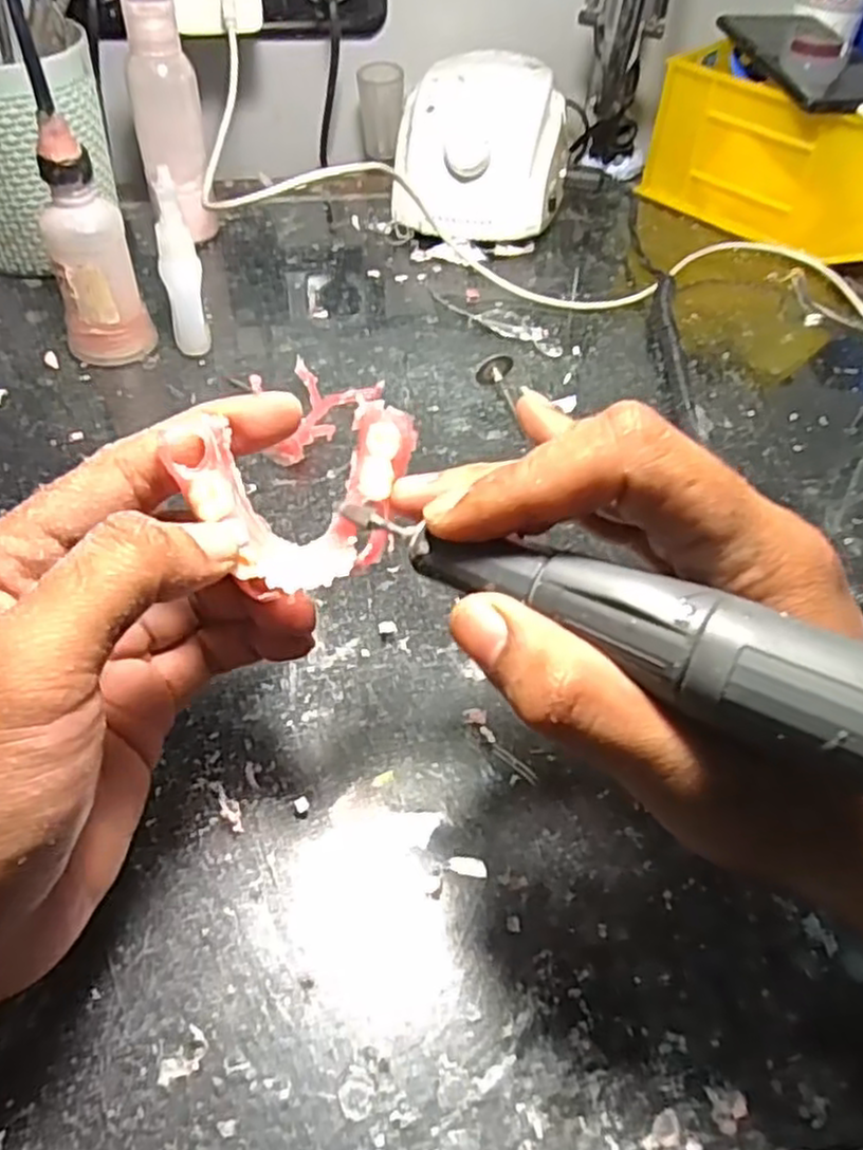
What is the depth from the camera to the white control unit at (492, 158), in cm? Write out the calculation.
Edge pixels: (484, 50), (484, 244)
True span across the view ≈ 12.7 cm
Span in pixels = 244 − 50 = 194 px
Focal length ≈ 780 px
Depth = focal length × true span ÷ span in pixels = 780 × 12.7 ÷ 194 = 51.1 cm
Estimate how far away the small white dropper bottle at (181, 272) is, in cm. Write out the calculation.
Edge pixels: (156, 168), (201, 358)
True span across the view ≈ 9.6 cm
Span in pixels = √((201 − 156)² + (358 − 168)²) = 195 px
Depth = focal length × true span ÷ span in pixels = 780 × 9.6 ÷ 195 = 38.4 cm
